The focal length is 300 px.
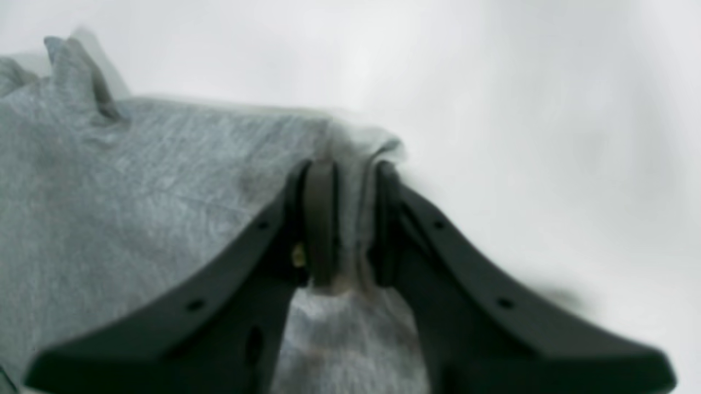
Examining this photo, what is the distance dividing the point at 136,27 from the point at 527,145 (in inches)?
7.39

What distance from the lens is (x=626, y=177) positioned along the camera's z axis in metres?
0.09

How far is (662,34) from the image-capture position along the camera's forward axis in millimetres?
89

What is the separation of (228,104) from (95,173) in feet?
0.25

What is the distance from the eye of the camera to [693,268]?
0.289 ft

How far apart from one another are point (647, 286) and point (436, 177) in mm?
72

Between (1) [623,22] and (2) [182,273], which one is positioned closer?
(1) [623,22]

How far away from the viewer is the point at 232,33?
13.4cm

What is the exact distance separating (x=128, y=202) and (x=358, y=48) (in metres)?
0.12

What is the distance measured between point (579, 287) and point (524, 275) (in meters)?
0.02

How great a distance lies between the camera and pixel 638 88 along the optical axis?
91mm

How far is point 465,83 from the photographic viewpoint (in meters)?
0.11

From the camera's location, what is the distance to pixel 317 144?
11.6cm

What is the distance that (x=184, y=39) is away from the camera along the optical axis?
0.464ft

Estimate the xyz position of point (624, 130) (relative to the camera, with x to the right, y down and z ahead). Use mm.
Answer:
(85, -21, 93)

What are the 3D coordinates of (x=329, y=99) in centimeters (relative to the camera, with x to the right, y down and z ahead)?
(-0.8, -3.9, 12.1)

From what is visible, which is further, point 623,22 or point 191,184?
point 191,184

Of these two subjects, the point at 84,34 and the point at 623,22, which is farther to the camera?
the point at 84,34

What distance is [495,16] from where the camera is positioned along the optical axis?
0.10m

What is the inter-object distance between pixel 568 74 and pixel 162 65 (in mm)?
170

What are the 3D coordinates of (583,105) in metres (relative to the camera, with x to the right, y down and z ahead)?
(0.075, -0.029, 0.096)
